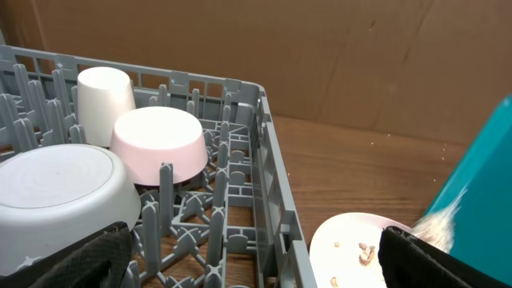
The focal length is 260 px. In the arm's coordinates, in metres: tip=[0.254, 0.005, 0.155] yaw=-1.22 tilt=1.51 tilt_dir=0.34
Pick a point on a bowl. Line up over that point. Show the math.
Bowl: pixel (68, 193)
Spot straight below the gripper: below the picture
Gap right in the picture ≈ -0.131 m
Gap up in the picture ≈ 0.086 m
Picture right, in the arm's axes = (cos(yaw), sin(yaw)) = (cos(-1.22), sin(-1.22)) = (0.344, -0.939)
Picture up, in the arm's axes = (-sin(yaw), cos(yaw)) = (0.939, 0.344)
Move = gap right × picture right + gap up × picture up = -0.131 × (0.344, -0.939) + 0.086 × (0.939, 0.344) = (0.036, 0.153) m
Goal = tip + move = (0.254, 0.005) + (0.036, 0.153) = (0.290, 0.158) m
Length of the move = √(0.036² + 0.153²) = 0.157 m
Already lined up (within 0.02 m)? 0.157 ≥ 0.02, so no
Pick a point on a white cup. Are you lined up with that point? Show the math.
White cup: pixel (106, 92)
Spot straight below the gripper: below the picture
Gap right in the picture ≈ -0.169 m
Gap up in the picture ≈ 0.227 m
Picture right, in the arm's axes = (cos(yaw), sin(yaw)) = (cos(-1.22), sin(-1.22)) = (0.344, -0.939)
Picture up, in the arm's axes = (-sin(yaw), cos(yaw)) = (0.939, 0.344)
Move = gap right × picture right + gap up × picture up = -0.169 × (0.344, -0.939) + 0.227 × (0.939, 0.344) = (0.155, 0.237) m
Goal = tip + move = (0.254, 0.005) + (0.155, 0.237) = (0.409, 0.242) m
Length of the move = √(0.155² + 0.237²) = 0.283 m
Lined up (within 0.02 m)? 0.283 ≥ 0.02, so no
